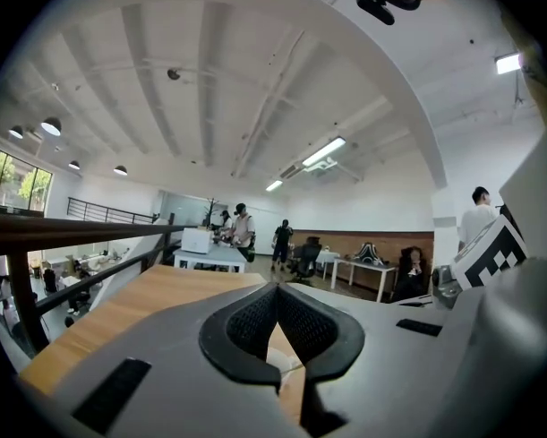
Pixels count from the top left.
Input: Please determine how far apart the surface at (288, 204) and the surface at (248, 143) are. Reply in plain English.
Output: It comes to 356 centimeters.
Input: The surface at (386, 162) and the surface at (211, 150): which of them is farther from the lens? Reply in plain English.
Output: The surface at (211, 150), I'd say.
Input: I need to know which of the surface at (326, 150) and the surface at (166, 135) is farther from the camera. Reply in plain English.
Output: The surface at (166, 135), I'd say.
